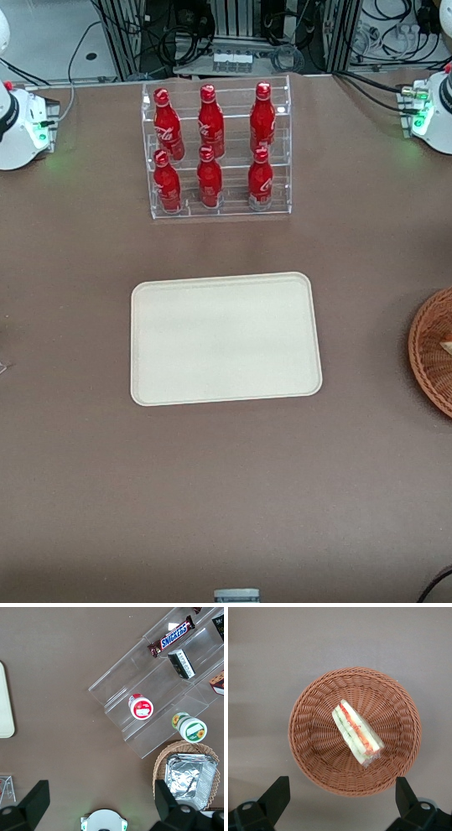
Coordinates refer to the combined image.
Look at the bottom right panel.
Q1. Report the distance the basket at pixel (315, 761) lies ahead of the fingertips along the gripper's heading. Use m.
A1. 0.266 metres

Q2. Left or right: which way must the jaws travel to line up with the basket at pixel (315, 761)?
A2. Left

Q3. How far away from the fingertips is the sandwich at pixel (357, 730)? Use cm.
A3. 19.2 centimetres

